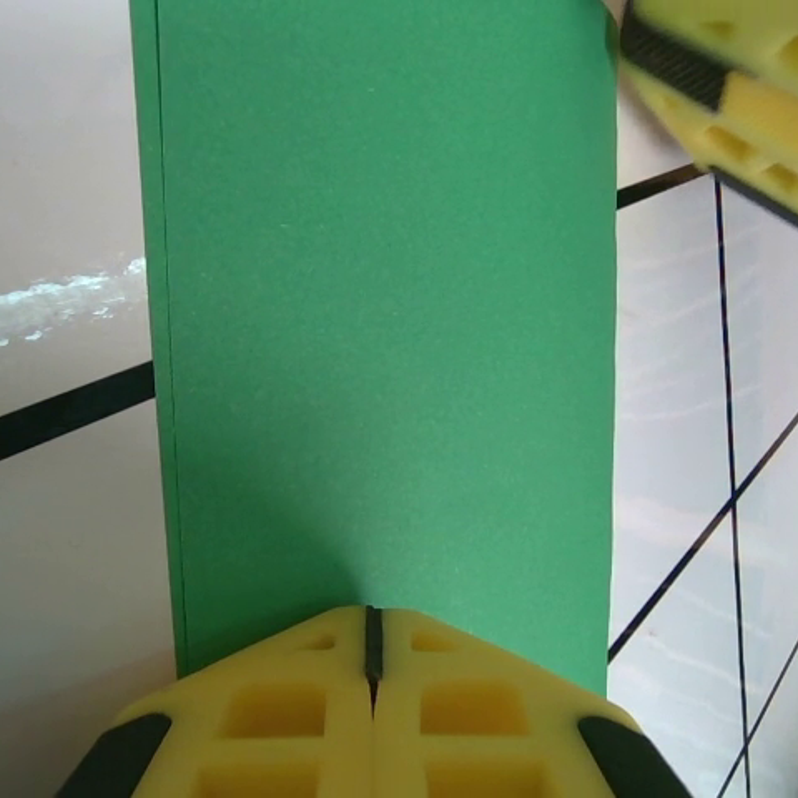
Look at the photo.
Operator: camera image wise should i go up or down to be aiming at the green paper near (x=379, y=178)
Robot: up
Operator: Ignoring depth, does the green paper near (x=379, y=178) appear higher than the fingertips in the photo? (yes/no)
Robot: yes
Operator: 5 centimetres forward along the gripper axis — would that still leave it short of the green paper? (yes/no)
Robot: no
